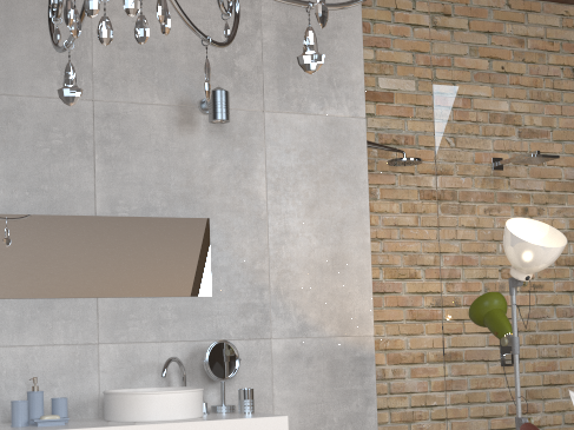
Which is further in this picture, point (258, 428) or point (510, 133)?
point (510, 133)

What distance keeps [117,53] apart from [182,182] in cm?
67

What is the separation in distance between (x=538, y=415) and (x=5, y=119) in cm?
282

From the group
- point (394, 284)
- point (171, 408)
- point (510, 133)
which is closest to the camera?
point (171, 408)

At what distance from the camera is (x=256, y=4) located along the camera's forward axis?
5.29 meters

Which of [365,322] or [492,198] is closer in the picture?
[492,198]

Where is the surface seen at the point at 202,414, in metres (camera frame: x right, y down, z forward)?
(-0.37, 0.87, 4.51)

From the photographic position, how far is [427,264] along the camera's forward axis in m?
6.02

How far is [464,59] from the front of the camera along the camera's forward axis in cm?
501

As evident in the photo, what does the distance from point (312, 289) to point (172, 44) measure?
1.38 metres

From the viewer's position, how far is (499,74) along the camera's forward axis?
5080 millimetres

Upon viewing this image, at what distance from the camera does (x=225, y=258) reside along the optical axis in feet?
16.6

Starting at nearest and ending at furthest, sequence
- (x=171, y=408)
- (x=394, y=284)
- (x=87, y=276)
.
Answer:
(x=171, y=408) < (x=87, y=276) < (x=394, y=284)

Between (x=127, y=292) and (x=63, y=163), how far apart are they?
0.66 metres

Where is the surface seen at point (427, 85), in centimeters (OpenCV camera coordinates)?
(82, -75, 617)

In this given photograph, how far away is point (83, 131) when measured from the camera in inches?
190

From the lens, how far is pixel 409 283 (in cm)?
596

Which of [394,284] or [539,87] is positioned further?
[394,284]

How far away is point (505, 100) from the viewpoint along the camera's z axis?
5.08 meters

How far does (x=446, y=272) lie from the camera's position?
15.8 feet

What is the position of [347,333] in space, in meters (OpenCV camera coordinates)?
(0.30, 0.60, 5.27)

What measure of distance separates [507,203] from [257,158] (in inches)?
48.3

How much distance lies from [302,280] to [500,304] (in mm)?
1034
